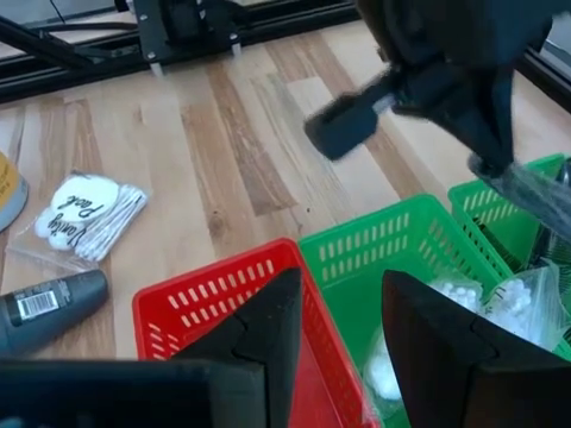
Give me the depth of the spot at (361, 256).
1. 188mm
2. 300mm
2

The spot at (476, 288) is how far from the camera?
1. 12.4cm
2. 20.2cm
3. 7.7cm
2

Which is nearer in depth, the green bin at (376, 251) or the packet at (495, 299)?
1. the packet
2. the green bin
1

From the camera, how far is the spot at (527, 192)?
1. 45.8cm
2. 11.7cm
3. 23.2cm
3

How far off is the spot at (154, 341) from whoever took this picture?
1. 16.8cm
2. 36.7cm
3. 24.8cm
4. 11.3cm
3

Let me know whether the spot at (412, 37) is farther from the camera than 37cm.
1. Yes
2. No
2

